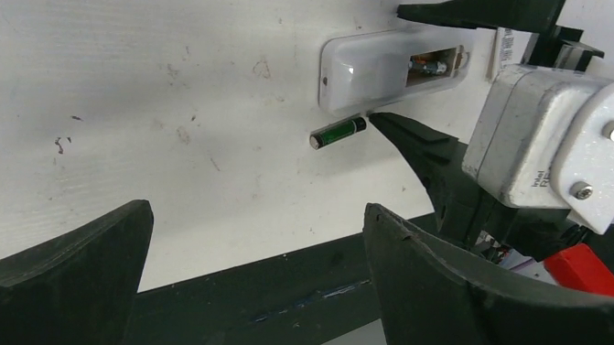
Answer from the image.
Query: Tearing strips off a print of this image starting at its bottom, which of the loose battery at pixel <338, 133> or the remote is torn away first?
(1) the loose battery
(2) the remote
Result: (1) the loose battery
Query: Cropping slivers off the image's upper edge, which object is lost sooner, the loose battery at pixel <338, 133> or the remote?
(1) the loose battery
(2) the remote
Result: (2) the remote
